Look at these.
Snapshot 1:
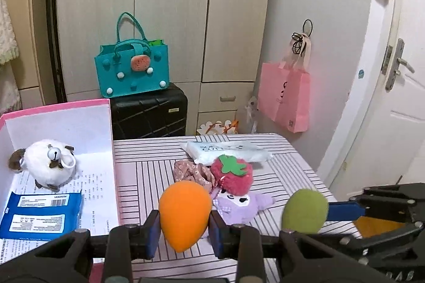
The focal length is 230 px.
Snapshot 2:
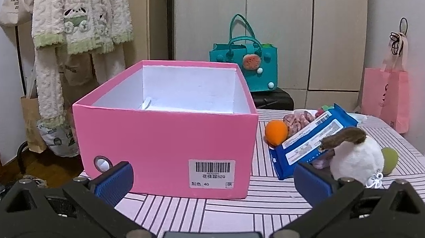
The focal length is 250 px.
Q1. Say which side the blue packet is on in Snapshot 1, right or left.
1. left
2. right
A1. 1.

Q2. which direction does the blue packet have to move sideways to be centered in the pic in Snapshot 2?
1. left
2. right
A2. 1.

